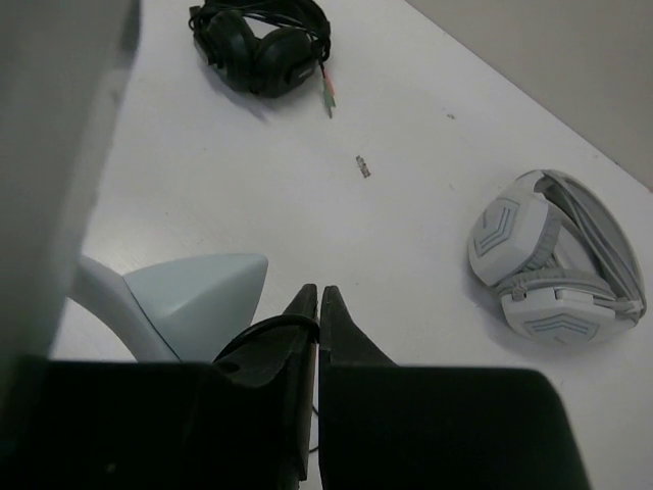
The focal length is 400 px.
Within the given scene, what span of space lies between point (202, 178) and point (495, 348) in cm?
35.5

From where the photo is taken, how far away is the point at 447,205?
48.1cm

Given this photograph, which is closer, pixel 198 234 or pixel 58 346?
pixel 58 346

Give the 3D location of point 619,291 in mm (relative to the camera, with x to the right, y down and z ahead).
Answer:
(301, 52, 419)

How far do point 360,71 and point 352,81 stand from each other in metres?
0.022

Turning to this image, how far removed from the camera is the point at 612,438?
0.405 m

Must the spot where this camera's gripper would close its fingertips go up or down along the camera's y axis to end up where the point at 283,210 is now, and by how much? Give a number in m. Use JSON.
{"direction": "up", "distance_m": 0.052}

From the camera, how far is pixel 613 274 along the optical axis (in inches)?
16.49

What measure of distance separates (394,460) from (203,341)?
11.6 cm

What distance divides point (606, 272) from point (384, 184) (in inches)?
10.23

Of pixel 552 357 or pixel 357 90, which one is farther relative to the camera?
pixel 357 90

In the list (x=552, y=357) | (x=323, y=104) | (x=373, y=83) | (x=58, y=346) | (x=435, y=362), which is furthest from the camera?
(x=373, y=83)

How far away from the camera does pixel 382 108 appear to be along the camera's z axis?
523mm

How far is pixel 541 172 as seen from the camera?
449 mm

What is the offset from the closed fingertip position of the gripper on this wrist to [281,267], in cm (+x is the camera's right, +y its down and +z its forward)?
(-4.8, 0.7, 25.1)

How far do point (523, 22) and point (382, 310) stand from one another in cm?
44.7

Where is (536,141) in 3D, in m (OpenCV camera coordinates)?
(0.285, -0.143, 0.564)

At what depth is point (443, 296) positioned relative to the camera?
42.8 cm

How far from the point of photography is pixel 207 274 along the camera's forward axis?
5.48 inches

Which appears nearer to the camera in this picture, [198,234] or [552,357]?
[198,234]

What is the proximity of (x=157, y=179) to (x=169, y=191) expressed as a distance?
0.019 meters

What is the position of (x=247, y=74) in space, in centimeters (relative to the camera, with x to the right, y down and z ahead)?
(-9.6, -18.4, 43.6)

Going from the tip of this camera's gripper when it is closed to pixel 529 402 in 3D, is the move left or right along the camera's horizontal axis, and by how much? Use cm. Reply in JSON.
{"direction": "right", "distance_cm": 2.1}

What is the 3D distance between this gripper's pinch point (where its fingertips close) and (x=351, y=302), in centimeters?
25.7

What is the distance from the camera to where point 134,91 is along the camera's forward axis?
0.447 m

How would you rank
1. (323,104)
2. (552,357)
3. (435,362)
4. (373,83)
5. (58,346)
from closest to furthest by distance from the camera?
(58,346), (435,362), (552,357), (323,104), (373,83)

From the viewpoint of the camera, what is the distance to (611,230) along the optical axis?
0.464 m
